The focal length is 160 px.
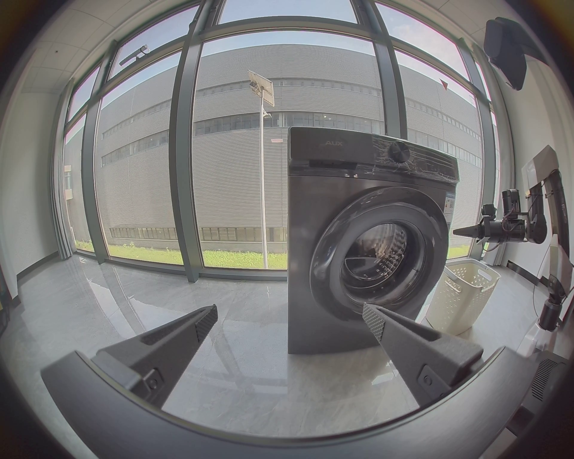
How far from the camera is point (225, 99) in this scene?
83.0 cm

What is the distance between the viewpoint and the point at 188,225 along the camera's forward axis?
98.3cm

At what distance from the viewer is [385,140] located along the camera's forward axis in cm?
32.7

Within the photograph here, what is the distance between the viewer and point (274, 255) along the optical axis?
113.0 centimetres

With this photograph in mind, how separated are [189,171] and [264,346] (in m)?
1.15

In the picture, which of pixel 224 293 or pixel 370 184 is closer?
pixel 370 184

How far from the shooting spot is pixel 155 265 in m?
1.16

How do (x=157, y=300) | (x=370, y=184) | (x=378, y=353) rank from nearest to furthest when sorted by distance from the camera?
(x=370, y=184) → (x=378, y=353) → (x=157, y=300)

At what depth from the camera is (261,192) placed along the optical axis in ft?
3.29

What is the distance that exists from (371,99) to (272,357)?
5.341 ft

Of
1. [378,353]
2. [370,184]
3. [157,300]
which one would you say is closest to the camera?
[370,184]

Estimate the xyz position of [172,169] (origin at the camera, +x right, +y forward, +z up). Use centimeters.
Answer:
(-72.7, 81.7, 38.5)

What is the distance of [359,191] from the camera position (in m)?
0.36

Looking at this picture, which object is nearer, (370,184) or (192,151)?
(370,184)

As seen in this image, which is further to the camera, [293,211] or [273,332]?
[273,332]

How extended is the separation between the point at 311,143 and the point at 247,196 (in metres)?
0.76

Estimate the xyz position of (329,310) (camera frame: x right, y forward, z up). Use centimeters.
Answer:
(14.5, 47.1, -27.2)

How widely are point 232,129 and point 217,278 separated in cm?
108.7

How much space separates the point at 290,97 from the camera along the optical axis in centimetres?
82.7

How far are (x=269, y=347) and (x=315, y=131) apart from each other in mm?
826

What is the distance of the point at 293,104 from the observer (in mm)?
842

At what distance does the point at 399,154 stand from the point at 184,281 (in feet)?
4.74

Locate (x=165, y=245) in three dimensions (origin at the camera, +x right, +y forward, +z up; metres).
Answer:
(-1.052, 1.141, -0.143)
